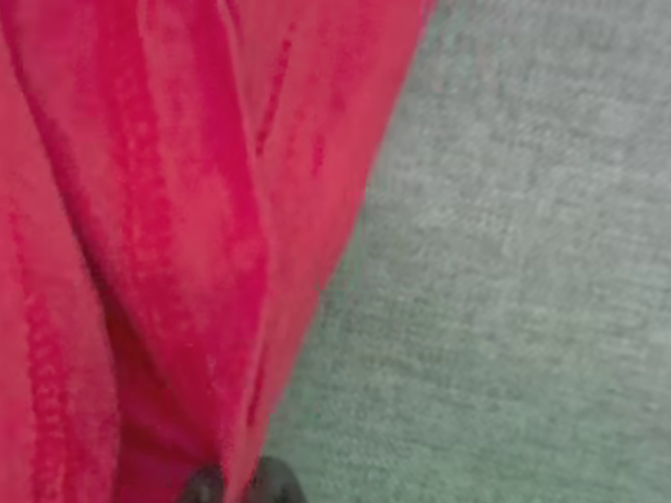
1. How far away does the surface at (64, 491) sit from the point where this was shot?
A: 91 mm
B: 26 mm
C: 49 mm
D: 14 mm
A
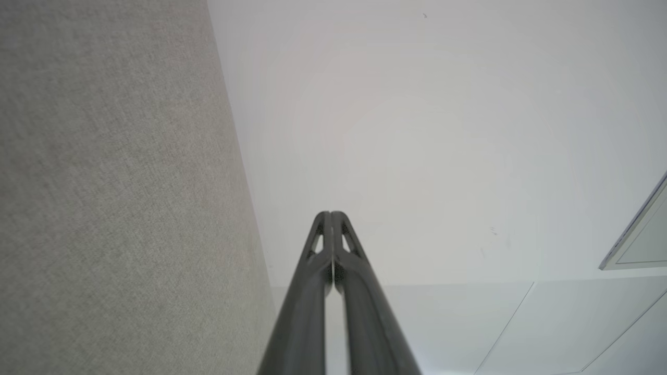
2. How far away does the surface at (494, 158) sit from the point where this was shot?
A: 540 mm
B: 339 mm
A
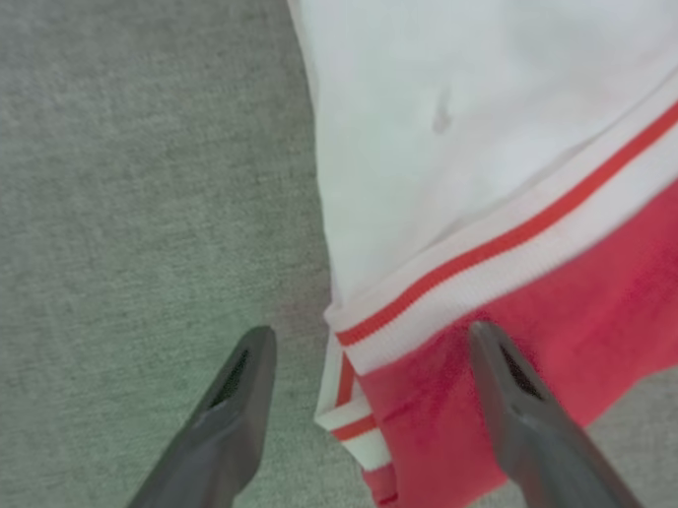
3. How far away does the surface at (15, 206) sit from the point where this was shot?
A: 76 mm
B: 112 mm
B
